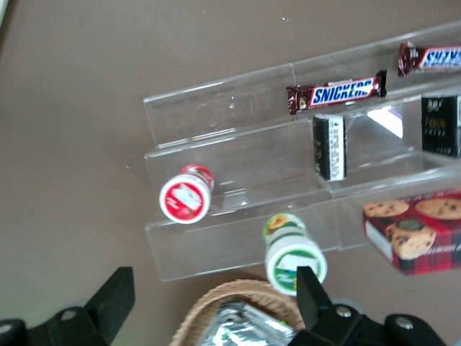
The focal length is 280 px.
In terms of the image's left and right, which way does the green gum go to reach the red-lidded bottle?
1. left
2. right
1
I need the image direction: is the red-lidded bottle up or down from the green gum in this shot?
1. up
2. down
1
